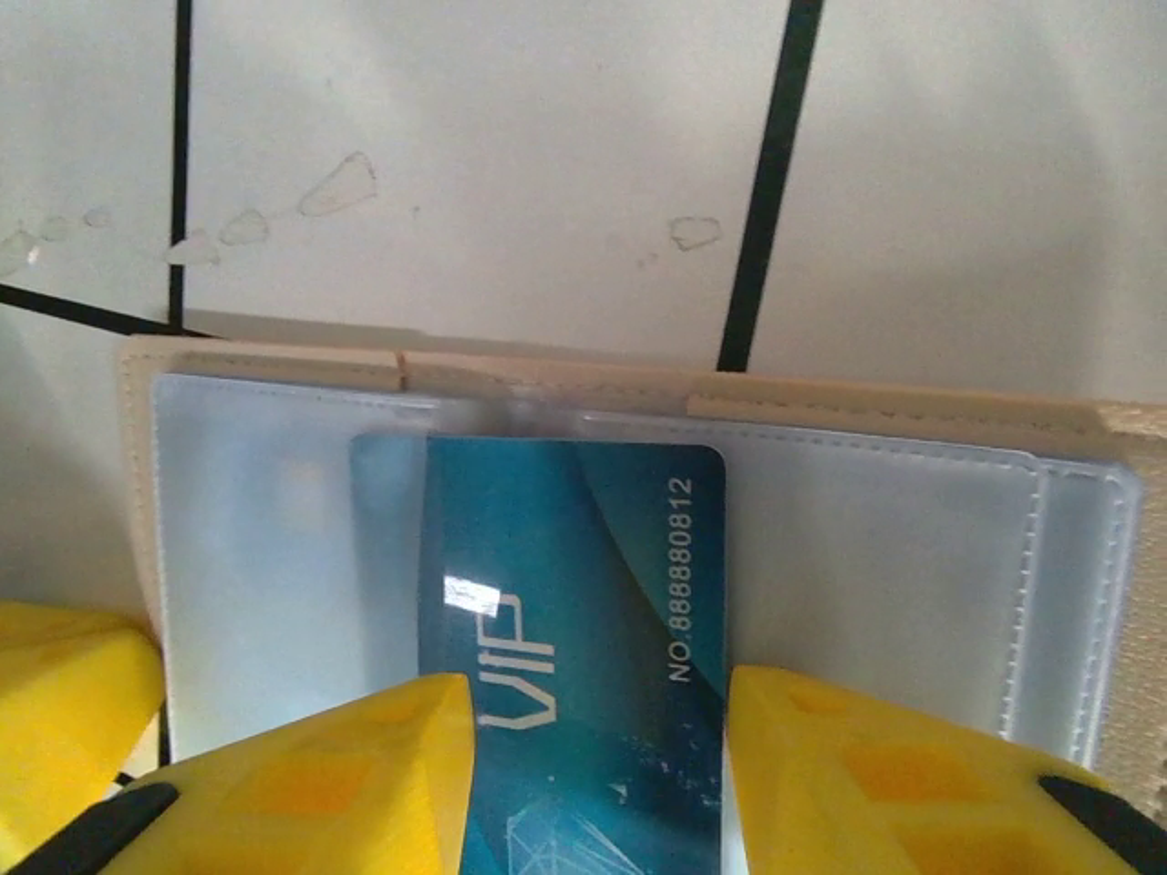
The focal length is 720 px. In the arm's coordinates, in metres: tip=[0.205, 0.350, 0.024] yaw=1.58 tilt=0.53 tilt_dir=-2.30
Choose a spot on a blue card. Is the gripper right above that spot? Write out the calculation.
Blue card: at (573, 556)
Going straight down, the gripper lands at: (608, 700)
Offset right in the image ≈ -0.004 m
Offset up in the image ≈ 0.019 m
Image right, in the arm's axes = (cos(yaw), sin(yaw)) = (cos(1.58), sin(1.58)) = (-0.009, 1.000)
Image up, in the arm's axes = (-sin(yaw), cos(yaw)) = (-1.000, -0.009)
Move = offset right × image right + offset up × image up = -0.004 × (-0.009, 1.000) + 0.019 × (-1.000, -0.009) = (-0.019, -0.004) m
Target = tip + move = (0.205, 0.350) + (-0.019, -0.004) = (0.186, 0.346) m
Length of the move = √((-0.019)² + (-0.004)²) = 0.019 m
Lined up (within 0.02 m)? 0.019 < 0.02, so yes
